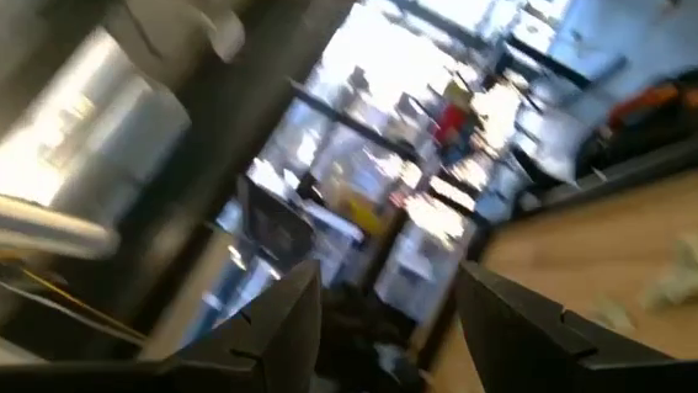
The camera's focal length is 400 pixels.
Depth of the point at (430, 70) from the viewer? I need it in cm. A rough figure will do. Roughly 302 cm.
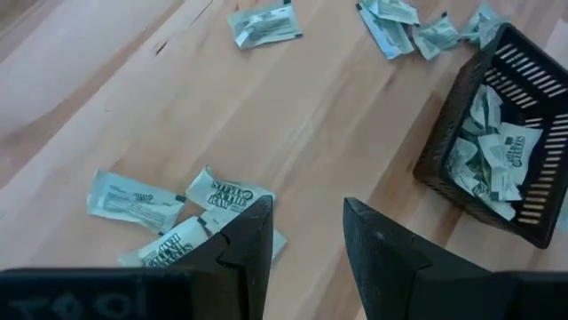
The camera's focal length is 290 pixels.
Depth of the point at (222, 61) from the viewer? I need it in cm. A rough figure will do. Roughly 24 cm.
